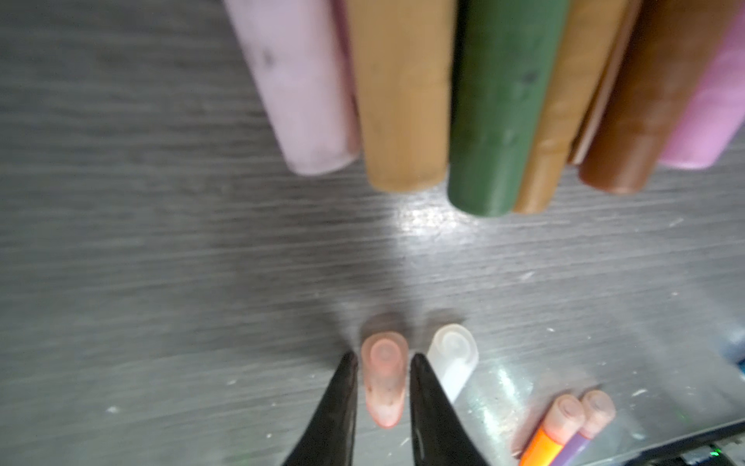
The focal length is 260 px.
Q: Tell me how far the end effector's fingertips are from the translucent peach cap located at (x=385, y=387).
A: 0.008 m, roughly.
